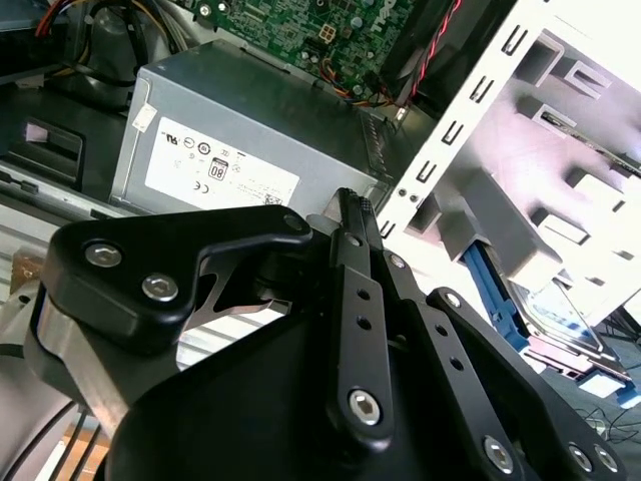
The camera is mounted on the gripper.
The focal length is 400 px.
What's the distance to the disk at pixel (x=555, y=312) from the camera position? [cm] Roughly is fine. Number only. 32
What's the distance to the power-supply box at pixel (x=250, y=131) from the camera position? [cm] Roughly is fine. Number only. 20
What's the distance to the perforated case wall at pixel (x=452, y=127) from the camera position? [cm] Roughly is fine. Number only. 18
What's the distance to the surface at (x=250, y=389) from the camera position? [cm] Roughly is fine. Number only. 7
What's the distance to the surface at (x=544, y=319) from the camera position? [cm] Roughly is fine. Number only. 30
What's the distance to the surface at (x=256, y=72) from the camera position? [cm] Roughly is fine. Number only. 29
